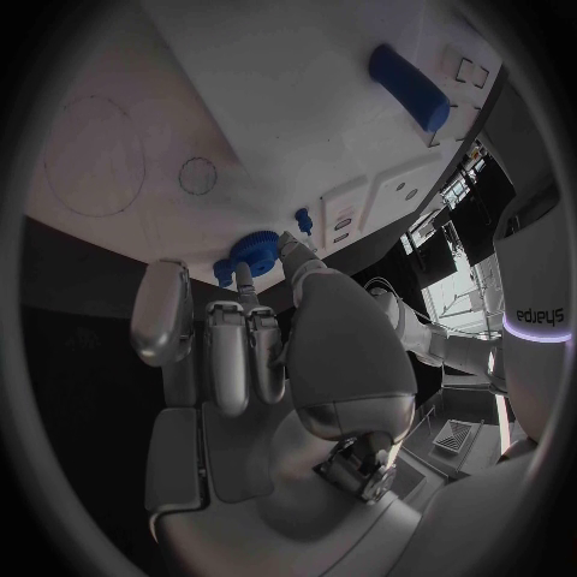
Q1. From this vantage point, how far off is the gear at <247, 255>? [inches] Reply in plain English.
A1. Along the camera's viewing axis, the gear at <247, 255> is 6.3 in out.

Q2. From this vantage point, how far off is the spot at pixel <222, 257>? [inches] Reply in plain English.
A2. Along the camera's viewing axis, the spot at pixel <222, 257> is 6.5 in out.

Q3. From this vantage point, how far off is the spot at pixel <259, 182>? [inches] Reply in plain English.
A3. Along the camera's viewing axis, the spot at pixel <259, 182> is 4.1 in out.

